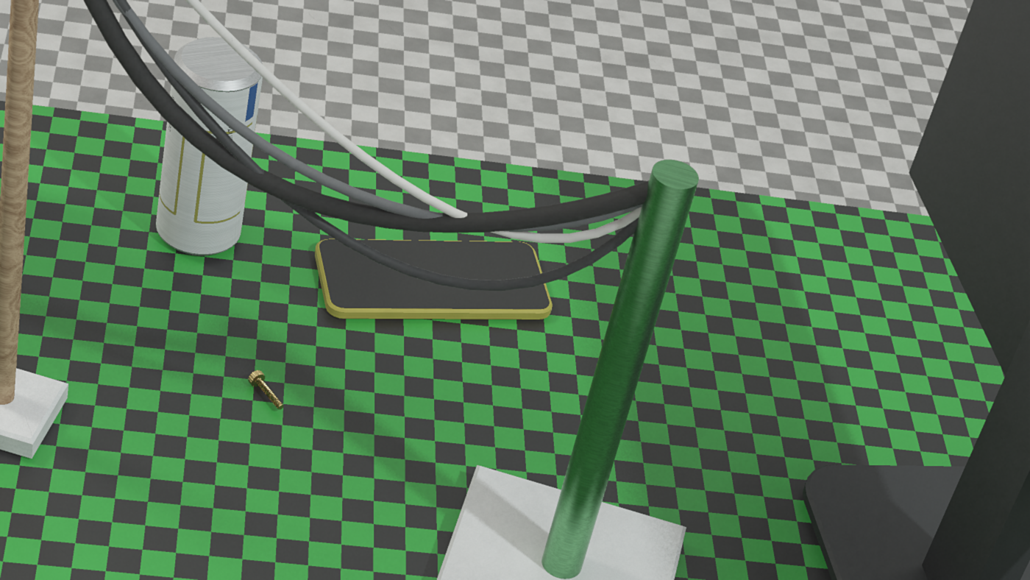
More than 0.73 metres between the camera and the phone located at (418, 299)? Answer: yes
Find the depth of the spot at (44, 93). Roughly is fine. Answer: 2.7 metres
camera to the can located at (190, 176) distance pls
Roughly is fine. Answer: 1.4 metres
